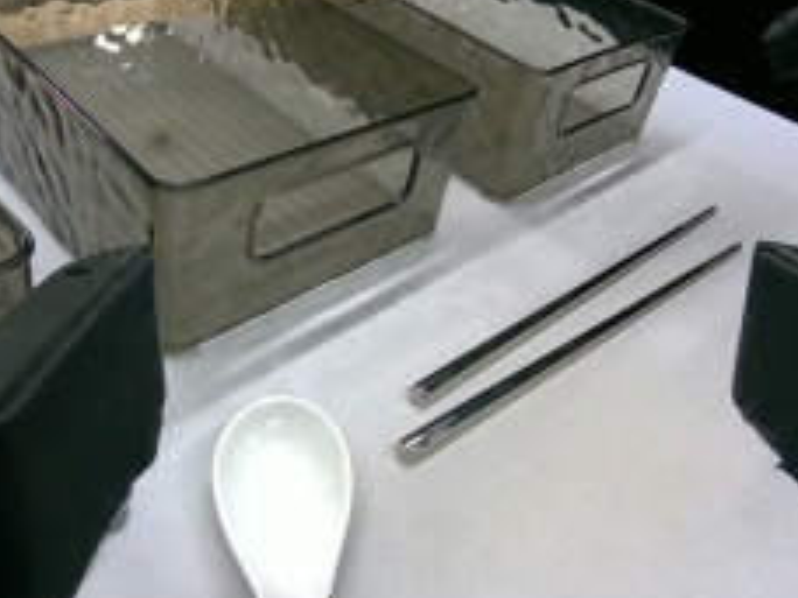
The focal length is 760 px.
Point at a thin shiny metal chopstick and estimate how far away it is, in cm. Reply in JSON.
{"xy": [481, 407], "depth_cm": 28.2}
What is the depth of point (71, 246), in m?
0.30
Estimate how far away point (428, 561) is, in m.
0.23
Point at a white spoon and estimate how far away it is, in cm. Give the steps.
Pixel: (281, 466)
Opposite edges: (222, 522), (348, 522)
Apparent size = 348 - 222 = 126 px
Physical size ≈ 3.7 cm
Depth = focal length · physical size / apparent size = 760 · 3.7 / 126 = 22.3 cm
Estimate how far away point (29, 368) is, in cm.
6.7
